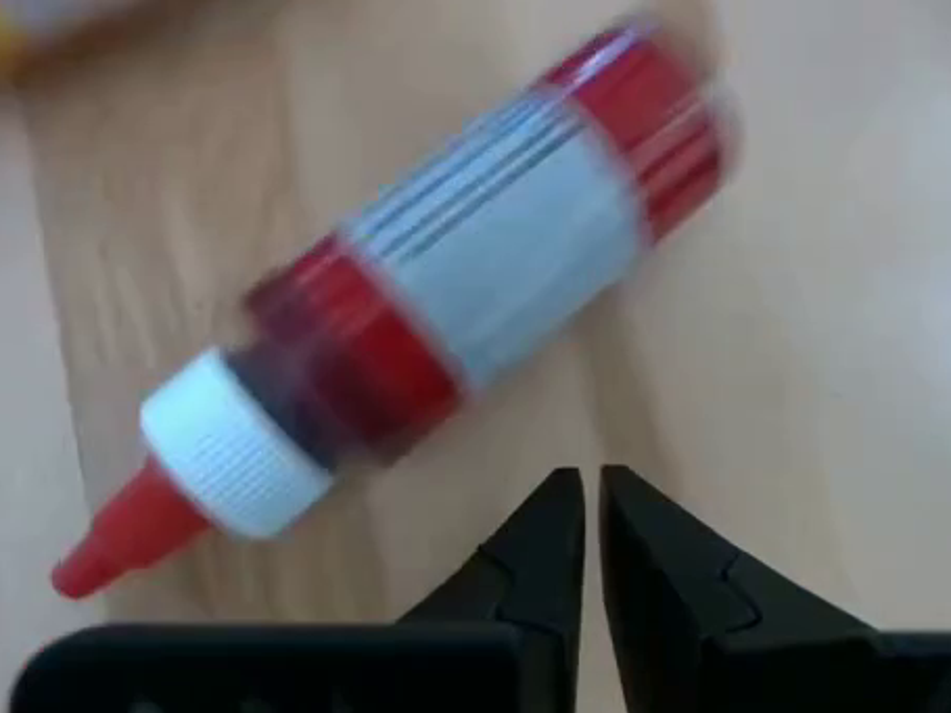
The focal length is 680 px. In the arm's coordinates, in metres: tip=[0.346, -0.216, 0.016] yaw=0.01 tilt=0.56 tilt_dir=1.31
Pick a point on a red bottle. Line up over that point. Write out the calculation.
Red bottle: pixel (419, 302)
Spot straight below the gripper: (569, 502)
Offset right in the image: about -0.029 m
Offset up in the image: about 0.027 m
Image right, in the arm's axes = (cos(yaw), sin(yaw)) = (cos(0.01), sin(0.01)) = (1.000, 0.010)
Image up, in the arm's axes = (-sin(yaw), cos(yaw)) = (-0.010, 1.000)
Move = offset right * image right + offset up * image up = -0.029 * (1.000, 0.010) + 0.027 * (-0.010, 1.000) = (-0.029, 0.027) m
New position = tip + move = (0.346, -0.216) + (-0.029, 0.027) = (0.317, -0.189) m
Distance to move = sqrt((-0.029)^2 + 0.027^2) = 0.040 m
Lined up before the move (within 0.02 m)? 0.040 >= 0.02, so no
